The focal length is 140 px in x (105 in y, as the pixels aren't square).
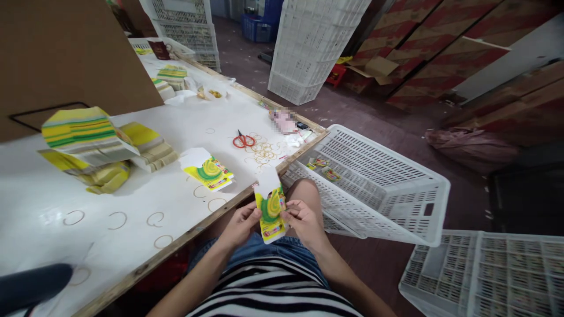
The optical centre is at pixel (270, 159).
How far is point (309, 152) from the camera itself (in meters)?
0.95

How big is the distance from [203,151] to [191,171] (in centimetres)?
8.7

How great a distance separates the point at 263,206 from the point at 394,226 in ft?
1.64

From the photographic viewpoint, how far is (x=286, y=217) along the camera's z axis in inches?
11.32

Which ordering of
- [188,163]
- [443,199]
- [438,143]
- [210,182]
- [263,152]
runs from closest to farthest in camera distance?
1. [210,182]
2. [188,163]
3. [263,152]
4. [443,199]
5. [438,143]

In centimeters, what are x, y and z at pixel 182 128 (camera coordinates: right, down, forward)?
(-32.6, -15.4, 52.1)

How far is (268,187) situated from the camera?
0.29m

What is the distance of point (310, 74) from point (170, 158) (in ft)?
5.37

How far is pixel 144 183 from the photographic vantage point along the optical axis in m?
0.39

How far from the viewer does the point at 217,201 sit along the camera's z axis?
383 mm

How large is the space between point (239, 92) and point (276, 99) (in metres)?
1.40

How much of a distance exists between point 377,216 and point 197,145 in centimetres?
70.7

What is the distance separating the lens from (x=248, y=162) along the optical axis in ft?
1.54

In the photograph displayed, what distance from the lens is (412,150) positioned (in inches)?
63.27

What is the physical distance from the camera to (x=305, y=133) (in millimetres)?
592

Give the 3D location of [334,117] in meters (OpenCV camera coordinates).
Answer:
(0.789, -0.696, 1.736)

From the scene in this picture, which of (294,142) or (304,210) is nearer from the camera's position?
(304,210)

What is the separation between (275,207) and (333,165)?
2.473 ft

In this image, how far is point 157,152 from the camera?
15.29 inches

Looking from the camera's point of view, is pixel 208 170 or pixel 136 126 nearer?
pixel 208 170

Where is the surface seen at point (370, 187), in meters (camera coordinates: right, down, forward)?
(0.618, 0.221, 0.874)

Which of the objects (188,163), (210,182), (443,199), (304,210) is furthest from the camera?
(443,199)
